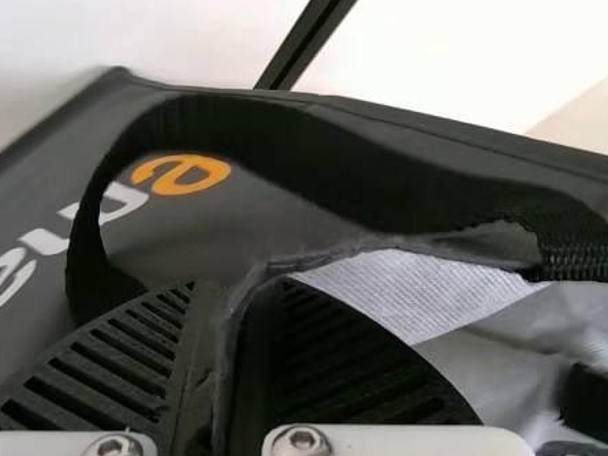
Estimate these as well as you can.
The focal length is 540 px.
Say whether the spot at pixel (488, 105) sits closer to the lens than the spot at pixel (387, 344) does. Answer yes or no.
No
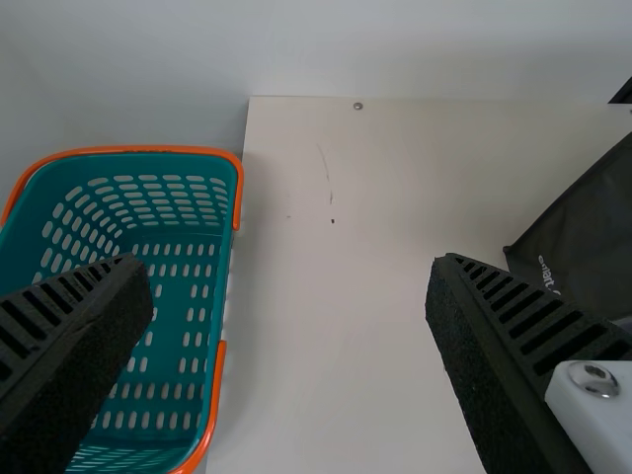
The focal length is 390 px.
Say whether the spot at pixel (458, 440) sits closer to the lens than the teal basket @ (138, 150) does. Answer yes or no.
Yes
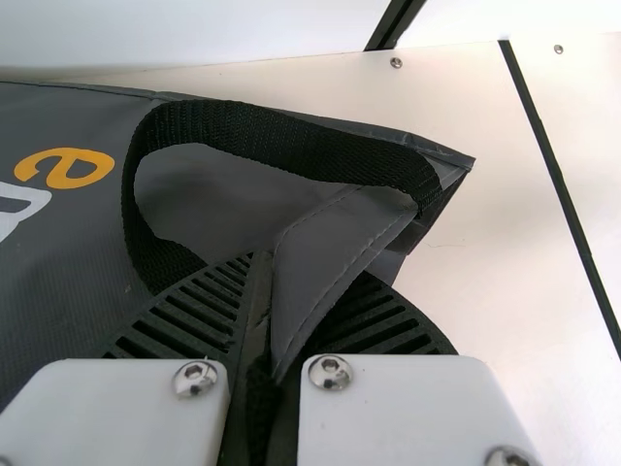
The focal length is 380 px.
Say whether the spot at pixel (522, 249) sits closer to the lens than the spot at pixel (173, 95) does. Answer yes or no.
No
